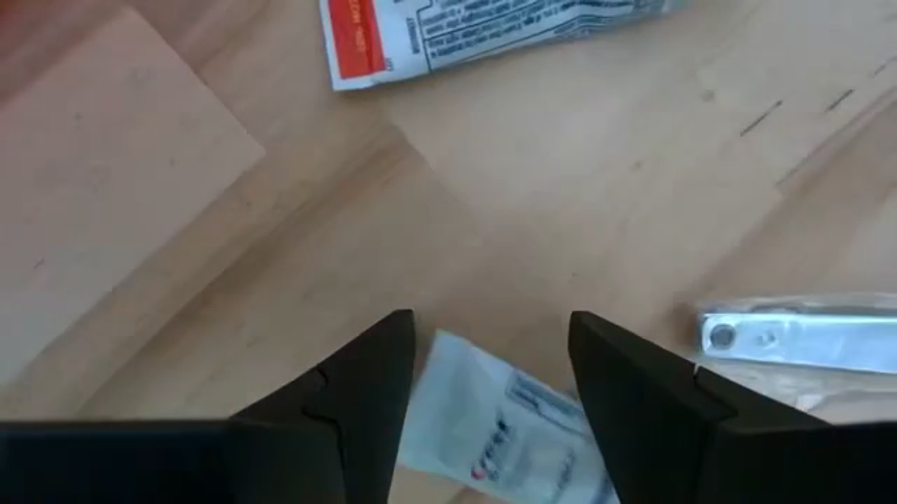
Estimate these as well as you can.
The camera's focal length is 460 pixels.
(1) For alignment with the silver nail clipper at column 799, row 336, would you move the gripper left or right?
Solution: Right, as far as I can tell.
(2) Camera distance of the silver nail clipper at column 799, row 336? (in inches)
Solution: Its depth is about 4.3 in.
